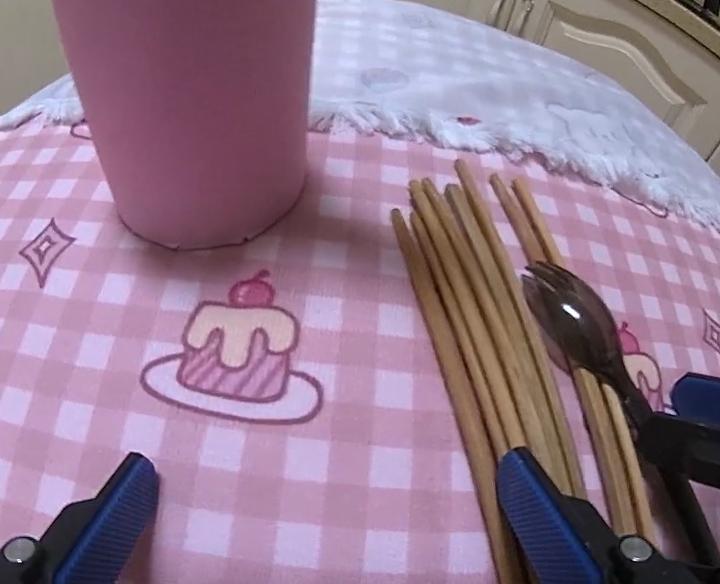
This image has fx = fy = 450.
Query: Compute the depth of the spot at <227, 524> in camera coordinates.
Result: 4.1 inches.
Query: Tell me how far it is between the spot at <449, 113> and the spot at <163, 173>.
Result: 6.0 inches.
Query: Camera distance of the spot at <239, 550>?
Result: 4.0 inches.
Query: Give the depth of the spot at <656, 132> relative to the camera.
Result: 10.9 inches.
Query: So how far is the spot at <239, 550> from the spot at <399, 9>?
Result: 14.3 inches.
